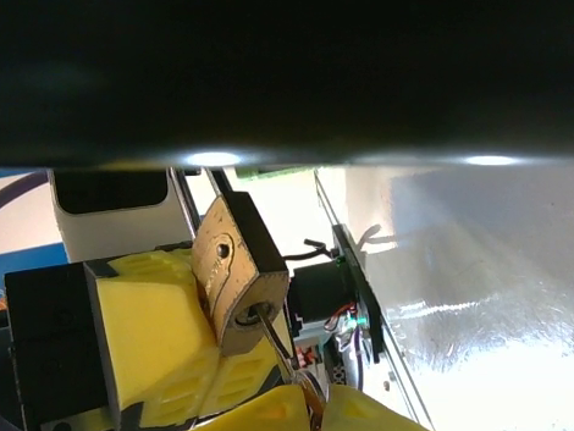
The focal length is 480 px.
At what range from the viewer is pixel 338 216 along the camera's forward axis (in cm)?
57.6

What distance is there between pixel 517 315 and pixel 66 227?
16.3 centimetres

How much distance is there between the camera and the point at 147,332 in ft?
0.386

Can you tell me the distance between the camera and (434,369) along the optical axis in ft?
0.851

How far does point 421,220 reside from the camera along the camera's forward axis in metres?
0.233

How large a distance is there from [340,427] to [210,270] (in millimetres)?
53

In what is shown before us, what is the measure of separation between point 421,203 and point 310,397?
161 millimetres

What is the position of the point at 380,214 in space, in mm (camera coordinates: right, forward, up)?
(65, 329, 1)

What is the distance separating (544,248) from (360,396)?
7.1cm

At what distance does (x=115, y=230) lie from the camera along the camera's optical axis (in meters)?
0.190

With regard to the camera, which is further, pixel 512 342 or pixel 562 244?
pixel 512 342

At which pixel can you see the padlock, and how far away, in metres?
(238, 274), 0.104 metres

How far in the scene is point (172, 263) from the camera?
144mm

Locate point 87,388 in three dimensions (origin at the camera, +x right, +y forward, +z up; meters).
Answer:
(-0.070, 0.167, -0.061)

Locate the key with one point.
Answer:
(285,359)

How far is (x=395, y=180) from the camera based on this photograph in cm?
27.2

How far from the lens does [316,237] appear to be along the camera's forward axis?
33.44 inches

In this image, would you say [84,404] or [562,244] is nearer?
[562,244]

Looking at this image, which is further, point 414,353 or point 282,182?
point 282,182
